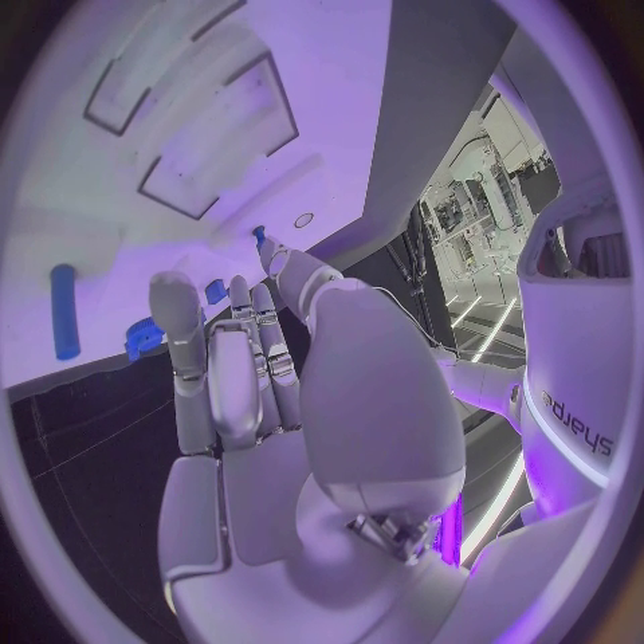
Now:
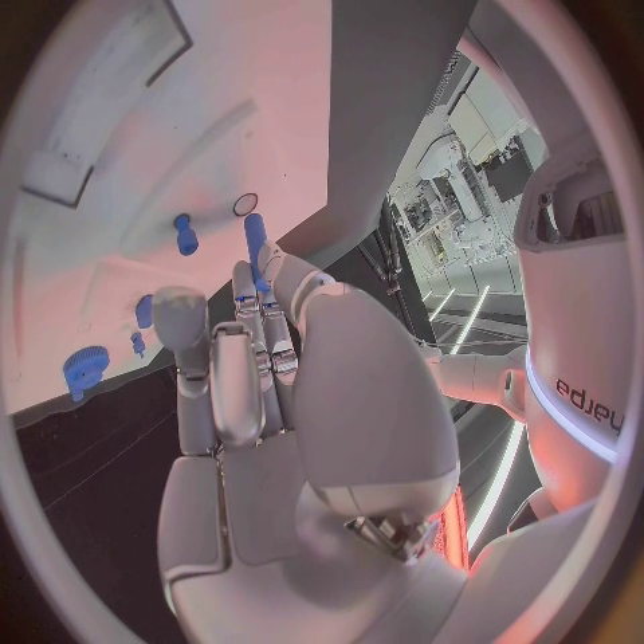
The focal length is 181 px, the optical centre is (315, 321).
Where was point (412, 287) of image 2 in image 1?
[437, 291]
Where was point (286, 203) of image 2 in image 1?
[331, 217]
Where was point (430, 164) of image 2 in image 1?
[462, 165]
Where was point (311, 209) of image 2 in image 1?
[349, 220]
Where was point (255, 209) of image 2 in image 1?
[310, 223]
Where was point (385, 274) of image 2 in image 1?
[410, 275]
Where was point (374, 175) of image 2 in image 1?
[404, 192]
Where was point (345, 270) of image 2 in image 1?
[370, 268]
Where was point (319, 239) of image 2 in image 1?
[353, 241]
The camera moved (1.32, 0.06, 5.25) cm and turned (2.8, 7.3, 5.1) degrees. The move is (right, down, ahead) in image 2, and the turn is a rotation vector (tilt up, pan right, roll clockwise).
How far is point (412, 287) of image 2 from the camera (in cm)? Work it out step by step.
In image 1: (437, 291)
Lens distortion: too large to triangulate
Depth by eye ≈ 128.0 cm
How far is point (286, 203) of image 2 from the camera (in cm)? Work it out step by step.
In image 1: (331, 217)
Lens distortion: too large to triangulate
Depth by eye ≈ 16.8 cm
